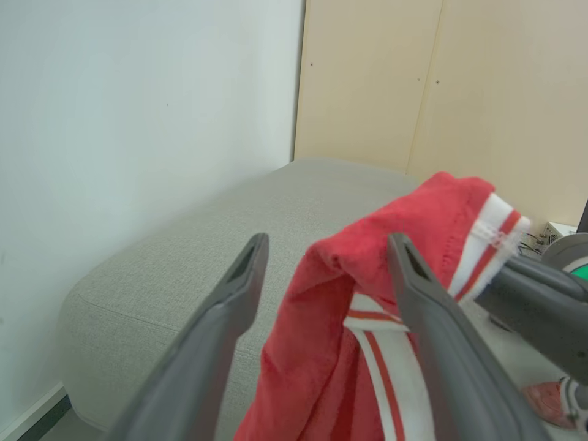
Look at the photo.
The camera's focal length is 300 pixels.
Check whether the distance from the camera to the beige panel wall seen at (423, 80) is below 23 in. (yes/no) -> no
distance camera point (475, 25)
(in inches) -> Approximately 41.0 in.
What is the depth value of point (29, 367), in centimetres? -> Close to 51.6 cm.
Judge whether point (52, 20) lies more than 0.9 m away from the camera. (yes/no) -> no
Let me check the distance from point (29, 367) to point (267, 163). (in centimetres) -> Approximately 96.6 cm.
